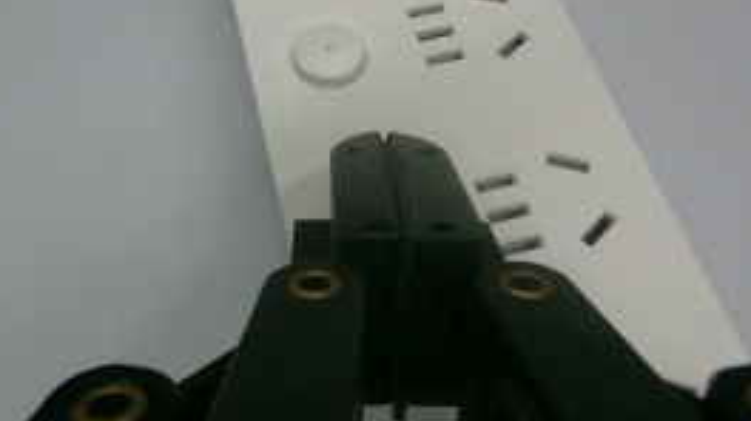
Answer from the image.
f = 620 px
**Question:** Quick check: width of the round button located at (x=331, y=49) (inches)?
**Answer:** 0.6 inches

